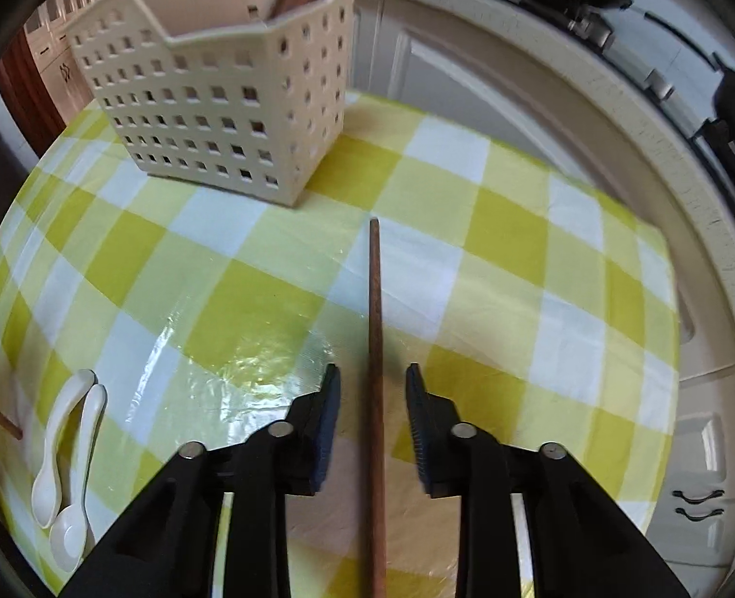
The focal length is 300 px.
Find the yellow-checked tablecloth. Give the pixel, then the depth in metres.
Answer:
(493, 234), 0.169 metres

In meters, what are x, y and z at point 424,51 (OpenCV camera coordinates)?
(0.089, -0.396, 0.348)

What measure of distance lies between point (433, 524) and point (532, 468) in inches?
3.01

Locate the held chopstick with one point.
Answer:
[6, 424]

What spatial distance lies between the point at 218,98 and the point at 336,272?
104mm

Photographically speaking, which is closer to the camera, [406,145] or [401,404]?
[401,404]

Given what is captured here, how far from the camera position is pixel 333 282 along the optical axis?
0.150 metres

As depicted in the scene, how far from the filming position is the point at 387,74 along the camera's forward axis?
1.483 ft

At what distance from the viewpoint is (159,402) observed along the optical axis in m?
0.119

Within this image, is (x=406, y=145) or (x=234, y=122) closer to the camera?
(x=234, y=122)

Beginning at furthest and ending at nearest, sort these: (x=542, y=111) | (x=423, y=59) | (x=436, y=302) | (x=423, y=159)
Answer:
(x=423, y=59), (x=542, y=111), (x=423, y=159), (x=436, y=302)

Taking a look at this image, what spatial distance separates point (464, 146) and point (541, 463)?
0.698 feet

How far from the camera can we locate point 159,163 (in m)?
0.150

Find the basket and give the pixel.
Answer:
[218,103]

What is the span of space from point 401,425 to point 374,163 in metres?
0.157

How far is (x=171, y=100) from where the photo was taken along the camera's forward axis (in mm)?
97

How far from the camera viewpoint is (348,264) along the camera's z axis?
154mm

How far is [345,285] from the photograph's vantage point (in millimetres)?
150

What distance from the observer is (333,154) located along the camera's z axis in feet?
0.597

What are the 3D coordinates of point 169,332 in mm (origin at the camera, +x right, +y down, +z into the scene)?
(-106, 18, 133)
